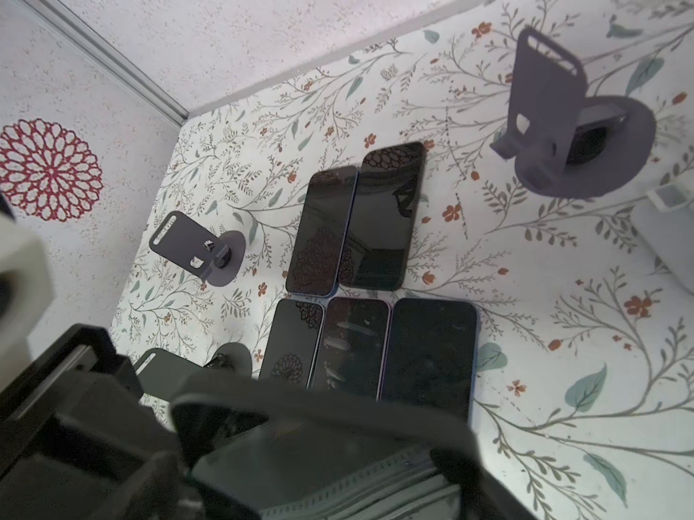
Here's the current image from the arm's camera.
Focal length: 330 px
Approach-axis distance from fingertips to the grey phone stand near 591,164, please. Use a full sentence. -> Only counting the approach direction, the grey phone stand near 591,164 is forward of the fingertip plane by 19.4 cm.
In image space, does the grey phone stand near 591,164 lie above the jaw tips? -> Yes.
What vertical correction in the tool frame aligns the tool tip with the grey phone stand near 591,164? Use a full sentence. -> The vertical component of the grey phone stand near 591,164's offset from the gripper axis, in the wrist image, is 5.2 cm up.
